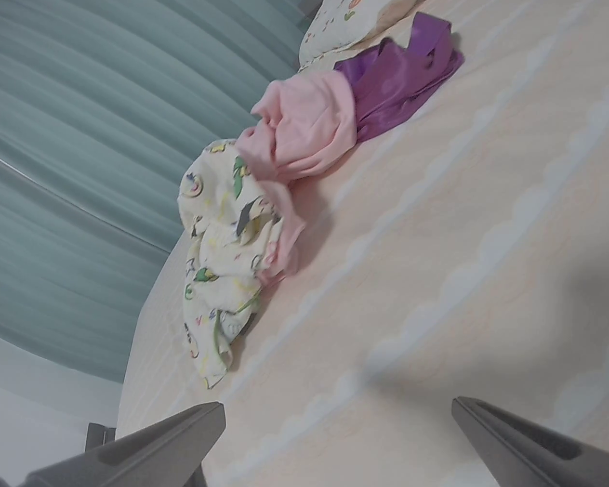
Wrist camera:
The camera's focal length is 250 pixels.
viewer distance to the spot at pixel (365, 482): 9.0 cm
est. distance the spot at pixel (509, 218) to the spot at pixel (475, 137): 7.8 cm
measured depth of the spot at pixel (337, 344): 15.3 cm
